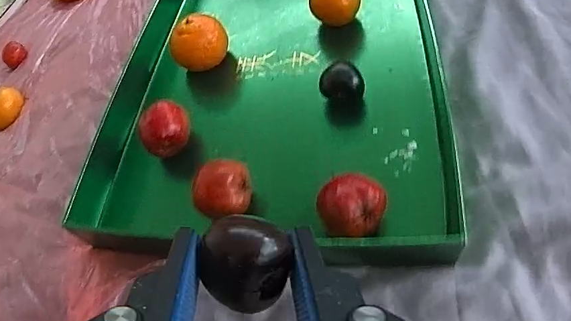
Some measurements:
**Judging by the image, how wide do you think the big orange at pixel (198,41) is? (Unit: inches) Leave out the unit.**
1.8

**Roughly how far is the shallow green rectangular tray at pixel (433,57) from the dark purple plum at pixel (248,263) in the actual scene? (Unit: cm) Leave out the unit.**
19.0

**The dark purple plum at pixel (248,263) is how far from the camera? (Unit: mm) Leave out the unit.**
103

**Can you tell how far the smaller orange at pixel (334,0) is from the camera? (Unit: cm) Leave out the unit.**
28.0

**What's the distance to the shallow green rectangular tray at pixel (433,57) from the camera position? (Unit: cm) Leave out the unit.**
23.1

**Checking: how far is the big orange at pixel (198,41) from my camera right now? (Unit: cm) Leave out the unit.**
29.2

